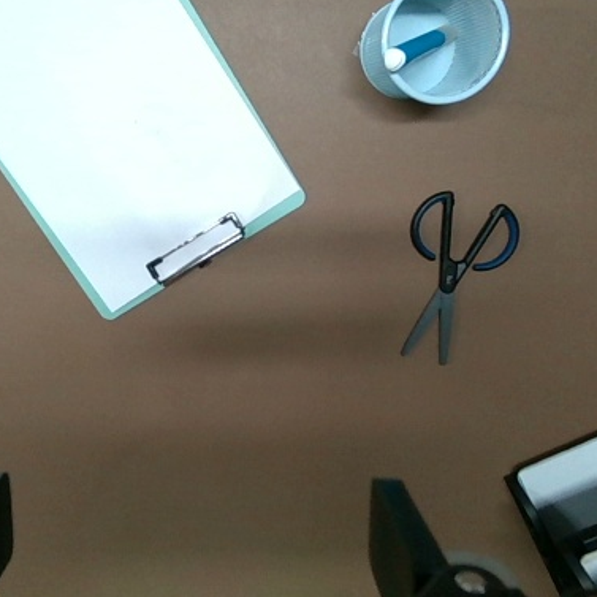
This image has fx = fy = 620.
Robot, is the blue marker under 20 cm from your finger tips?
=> no
